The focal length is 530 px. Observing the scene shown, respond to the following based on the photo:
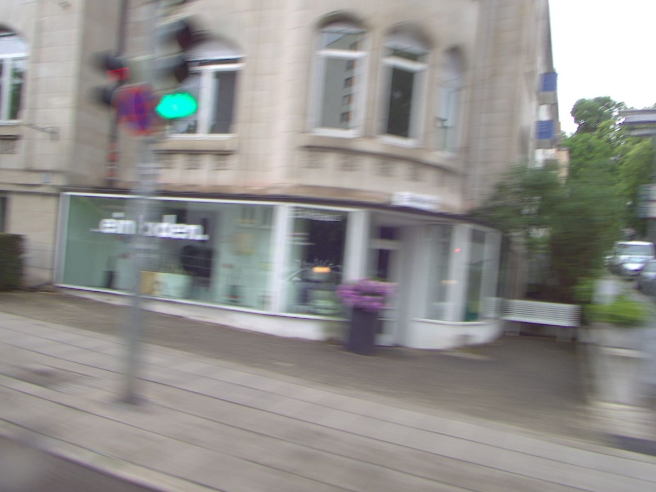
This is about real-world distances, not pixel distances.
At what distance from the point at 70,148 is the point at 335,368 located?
24.5 ft

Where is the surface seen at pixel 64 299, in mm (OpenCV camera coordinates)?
(-5272, 1032, 10731)

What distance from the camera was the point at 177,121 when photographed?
14.9ft

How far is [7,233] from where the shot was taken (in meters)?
11.4

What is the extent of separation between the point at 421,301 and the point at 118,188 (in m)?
7.07

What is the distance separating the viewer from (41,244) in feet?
36.2

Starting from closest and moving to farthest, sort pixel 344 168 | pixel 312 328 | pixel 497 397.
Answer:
pixel 497 397, pixel 312 328, pixel 344 168

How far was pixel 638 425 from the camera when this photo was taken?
5649mm

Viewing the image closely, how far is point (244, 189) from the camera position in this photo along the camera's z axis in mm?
10791

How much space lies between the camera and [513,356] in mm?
10068

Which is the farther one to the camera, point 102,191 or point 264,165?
point 102,191

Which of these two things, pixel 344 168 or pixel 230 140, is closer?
pixel 344 168

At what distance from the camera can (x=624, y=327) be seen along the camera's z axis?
22.1 ft

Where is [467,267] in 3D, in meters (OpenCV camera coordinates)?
(3.01, 0.46, 11.46)

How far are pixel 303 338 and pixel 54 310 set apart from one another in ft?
14.7

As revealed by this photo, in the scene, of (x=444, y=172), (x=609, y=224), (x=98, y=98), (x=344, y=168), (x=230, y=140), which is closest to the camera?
(x=98, y=98)

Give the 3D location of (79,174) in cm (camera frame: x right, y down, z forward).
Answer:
(-519, -144, 1133)

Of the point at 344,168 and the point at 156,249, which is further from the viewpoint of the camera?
the point at 156,249

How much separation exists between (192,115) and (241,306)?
593cm

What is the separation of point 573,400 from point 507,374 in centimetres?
141

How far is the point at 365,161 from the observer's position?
985 cm

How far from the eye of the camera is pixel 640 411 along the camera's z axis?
19.9ft

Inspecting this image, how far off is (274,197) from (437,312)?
3832 mm
